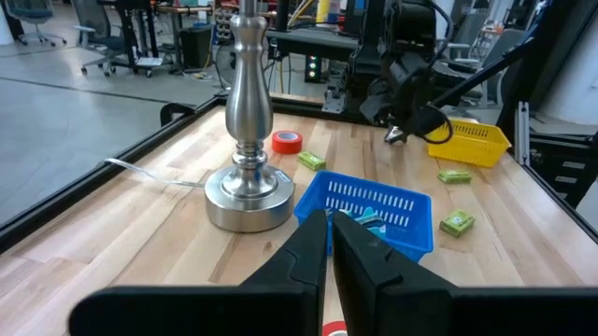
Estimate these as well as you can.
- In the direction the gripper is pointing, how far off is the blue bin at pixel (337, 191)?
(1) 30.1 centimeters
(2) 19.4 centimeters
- 1
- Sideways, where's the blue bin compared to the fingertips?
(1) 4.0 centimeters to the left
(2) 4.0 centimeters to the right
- 2
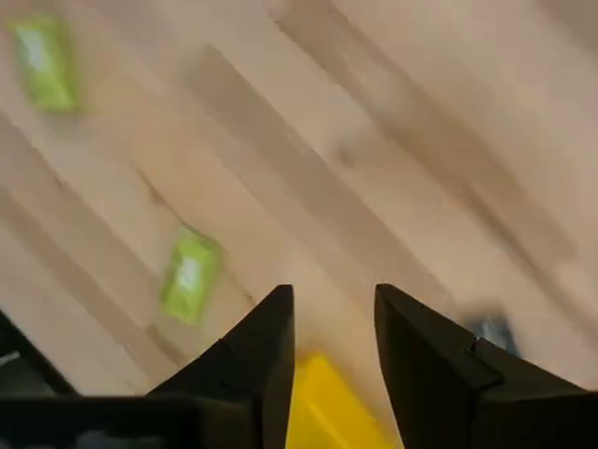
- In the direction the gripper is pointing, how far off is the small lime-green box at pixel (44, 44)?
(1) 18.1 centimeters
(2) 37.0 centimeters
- 1
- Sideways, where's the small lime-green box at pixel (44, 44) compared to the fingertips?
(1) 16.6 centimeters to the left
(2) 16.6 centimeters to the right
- 1
